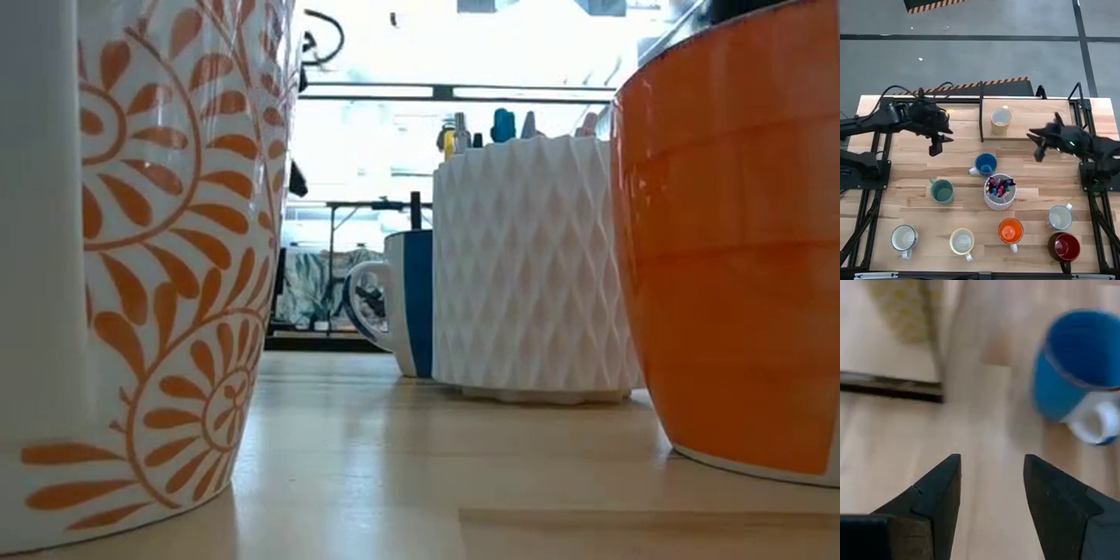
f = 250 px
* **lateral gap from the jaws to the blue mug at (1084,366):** right 11.1 centimetres
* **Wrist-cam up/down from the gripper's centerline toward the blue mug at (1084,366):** up
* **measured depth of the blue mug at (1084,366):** 27.3 centimetres
